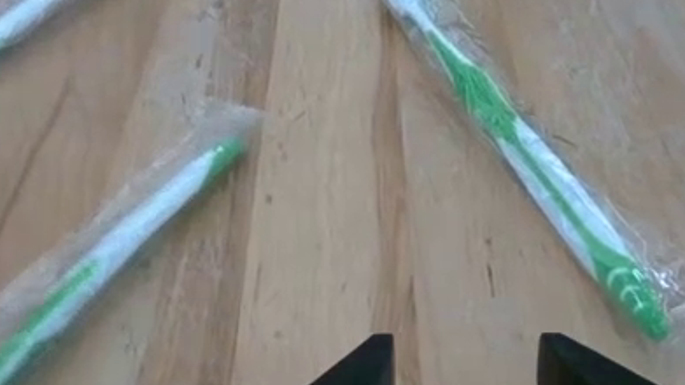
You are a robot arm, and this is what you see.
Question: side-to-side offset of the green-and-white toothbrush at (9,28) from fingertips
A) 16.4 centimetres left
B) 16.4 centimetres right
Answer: A

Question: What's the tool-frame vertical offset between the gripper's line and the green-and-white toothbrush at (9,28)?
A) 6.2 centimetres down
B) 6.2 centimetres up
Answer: B

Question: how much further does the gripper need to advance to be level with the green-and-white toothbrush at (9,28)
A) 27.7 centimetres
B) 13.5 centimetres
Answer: B

